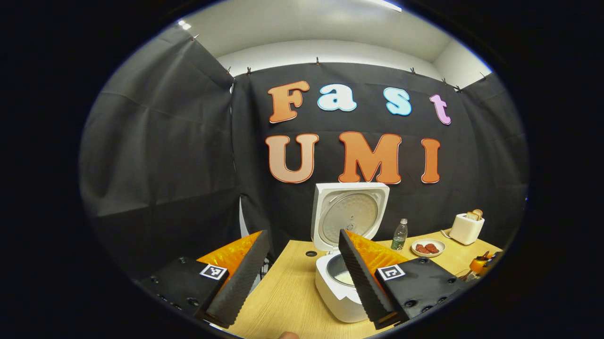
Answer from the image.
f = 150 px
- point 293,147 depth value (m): 0.87
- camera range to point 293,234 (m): 0.93
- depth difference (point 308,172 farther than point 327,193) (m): 0.49
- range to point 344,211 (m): 0.39
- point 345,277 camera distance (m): 0.35
